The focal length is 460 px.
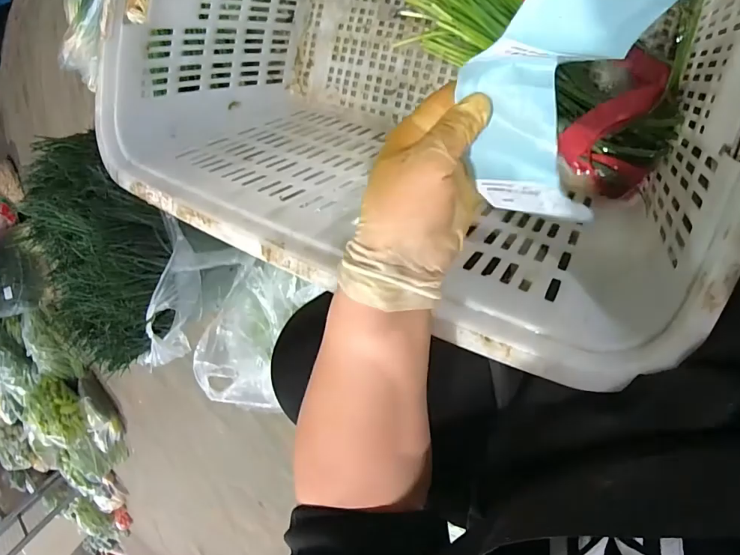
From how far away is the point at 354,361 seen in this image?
0.271 metres

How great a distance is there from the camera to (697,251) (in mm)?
256

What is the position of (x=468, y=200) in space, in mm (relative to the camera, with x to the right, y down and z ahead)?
(61, -48, 280)

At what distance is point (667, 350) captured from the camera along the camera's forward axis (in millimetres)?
265

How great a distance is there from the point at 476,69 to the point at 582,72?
1.216 feet

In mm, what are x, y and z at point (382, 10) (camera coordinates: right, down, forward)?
(-5, -405, 626)

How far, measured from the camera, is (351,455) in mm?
281

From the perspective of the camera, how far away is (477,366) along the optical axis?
348 millimetres

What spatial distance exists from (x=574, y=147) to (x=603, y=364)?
0.337m

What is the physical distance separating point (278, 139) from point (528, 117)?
0.464 m

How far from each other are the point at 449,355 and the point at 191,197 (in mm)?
315

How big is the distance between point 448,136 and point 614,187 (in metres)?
0.421

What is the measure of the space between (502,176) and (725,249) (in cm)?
14.9

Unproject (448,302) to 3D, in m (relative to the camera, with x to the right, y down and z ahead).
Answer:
(0.062, 0.020, 0.359)

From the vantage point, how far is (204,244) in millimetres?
604

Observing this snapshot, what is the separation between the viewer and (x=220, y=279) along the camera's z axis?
0.717 m

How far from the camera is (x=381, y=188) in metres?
0.238

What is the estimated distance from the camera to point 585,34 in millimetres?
173
